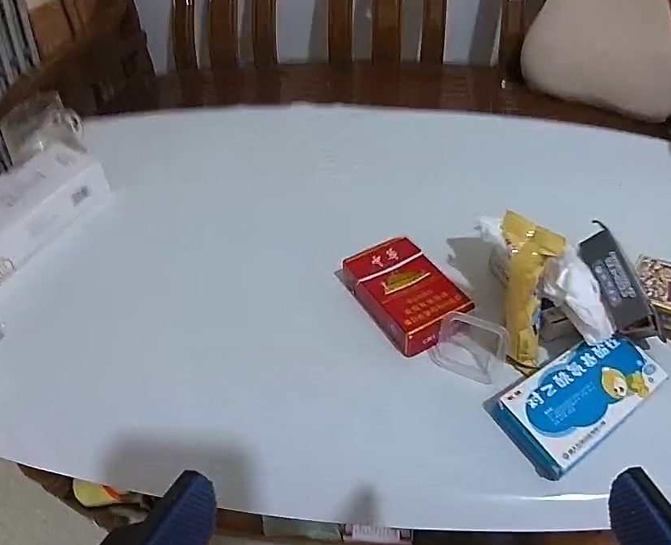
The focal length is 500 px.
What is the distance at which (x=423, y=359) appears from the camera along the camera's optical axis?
327 millimetres

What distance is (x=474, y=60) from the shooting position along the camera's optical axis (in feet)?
4.430

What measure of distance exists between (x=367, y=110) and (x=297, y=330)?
345mm

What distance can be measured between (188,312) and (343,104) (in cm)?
87.1

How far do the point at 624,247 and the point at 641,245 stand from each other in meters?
0.021

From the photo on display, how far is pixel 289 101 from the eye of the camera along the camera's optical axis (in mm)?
1159

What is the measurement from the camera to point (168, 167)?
530mm

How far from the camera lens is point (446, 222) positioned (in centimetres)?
42.7

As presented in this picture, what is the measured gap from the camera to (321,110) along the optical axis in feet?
1.950

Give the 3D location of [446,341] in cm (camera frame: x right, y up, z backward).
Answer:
(7.6, -4.7, -33.4)

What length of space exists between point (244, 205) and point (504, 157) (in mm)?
273

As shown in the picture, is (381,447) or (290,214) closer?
(381,447)

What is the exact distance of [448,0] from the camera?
4.080ft

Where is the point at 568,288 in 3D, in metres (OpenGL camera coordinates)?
(0.141, -0.007, -0.276)

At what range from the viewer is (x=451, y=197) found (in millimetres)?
454

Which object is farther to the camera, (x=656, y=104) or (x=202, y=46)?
(x=202, y=46)

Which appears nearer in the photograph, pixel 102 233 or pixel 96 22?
pixel 102 233

